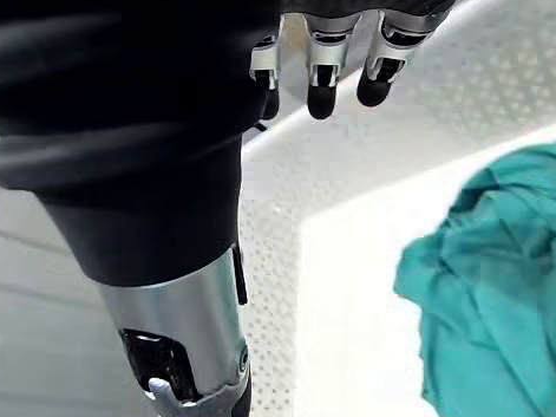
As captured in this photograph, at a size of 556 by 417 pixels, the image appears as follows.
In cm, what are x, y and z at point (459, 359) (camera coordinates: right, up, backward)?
(12.2, -10.2, -25.1)

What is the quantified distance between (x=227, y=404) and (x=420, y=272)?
0.798 feet

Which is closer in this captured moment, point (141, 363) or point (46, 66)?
point (46, 66)

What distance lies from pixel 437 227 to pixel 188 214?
0.936 feet

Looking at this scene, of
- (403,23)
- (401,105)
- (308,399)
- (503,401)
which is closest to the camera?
(403,23)

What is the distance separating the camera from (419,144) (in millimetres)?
309

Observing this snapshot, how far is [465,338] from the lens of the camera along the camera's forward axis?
25.3cm

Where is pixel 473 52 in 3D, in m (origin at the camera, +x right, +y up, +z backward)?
(0.131, 0.105, -0.241)

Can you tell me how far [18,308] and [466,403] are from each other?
1.257ft

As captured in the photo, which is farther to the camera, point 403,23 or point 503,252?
point 503,252

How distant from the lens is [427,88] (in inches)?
10.55

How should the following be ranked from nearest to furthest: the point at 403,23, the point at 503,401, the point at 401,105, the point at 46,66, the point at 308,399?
the point at 46,66
the point at 403,23
the point at 503,401
the point at 401,105
the point at 308,399

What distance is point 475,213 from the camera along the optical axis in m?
0.27

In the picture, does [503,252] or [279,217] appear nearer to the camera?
[503,252]

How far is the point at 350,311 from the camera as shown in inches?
14.15

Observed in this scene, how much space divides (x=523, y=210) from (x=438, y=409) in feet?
0.48

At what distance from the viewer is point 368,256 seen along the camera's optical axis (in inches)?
14.24

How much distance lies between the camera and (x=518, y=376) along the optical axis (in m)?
0.22

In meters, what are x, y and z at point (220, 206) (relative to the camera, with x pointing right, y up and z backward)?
(-0.010, 0.001, -0.062)

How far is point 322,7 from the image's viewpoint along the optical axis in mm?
83

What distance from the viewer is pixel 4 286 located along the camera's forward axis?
33.4cm

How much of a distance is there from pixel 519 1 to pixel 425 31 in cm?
14.7

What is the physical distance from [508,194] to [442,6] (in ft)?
0.68
